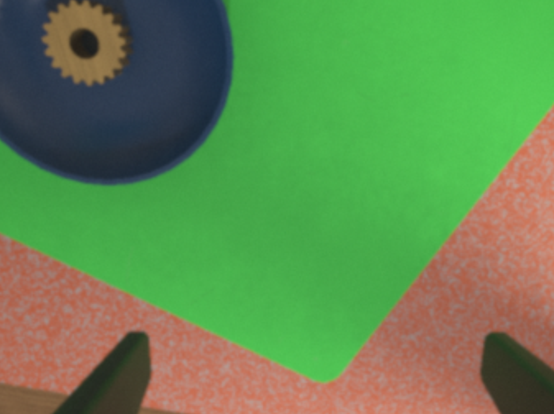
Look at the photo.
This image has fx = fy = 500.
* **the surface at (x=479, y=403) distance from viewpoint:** 34.5 cm
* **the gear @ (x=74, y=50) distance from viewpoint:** 23.2 cm
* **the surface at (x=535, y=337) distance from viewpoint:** 32.8 cm
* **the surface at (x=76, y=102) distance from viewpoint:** 25.4 cm
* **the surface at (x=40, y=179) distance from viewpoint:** 27.0 cm
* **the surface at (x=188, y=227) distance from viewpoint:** 28.5 cm
